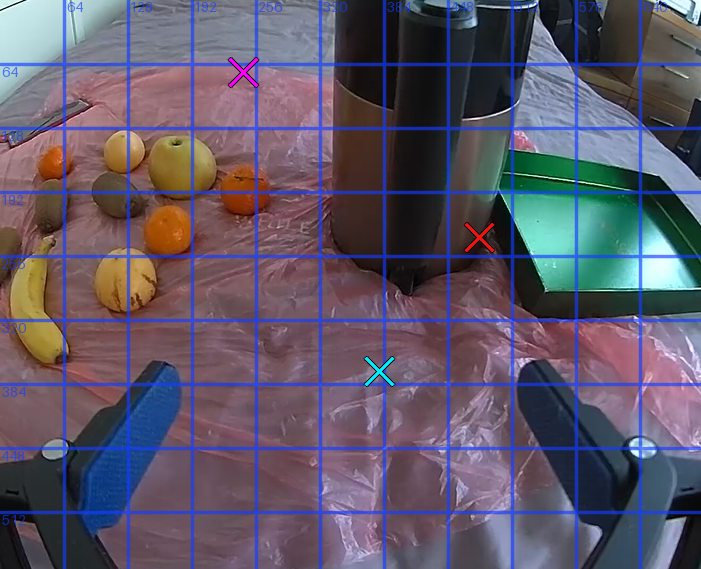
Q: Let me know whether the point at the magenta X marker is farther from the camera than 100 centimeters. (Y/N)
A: N.
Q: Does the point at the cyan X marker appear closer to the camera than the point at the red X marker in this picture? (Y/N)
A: Y.
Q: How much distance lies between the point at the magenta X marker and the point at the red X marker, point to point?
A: Just about 44.1 centimeters.
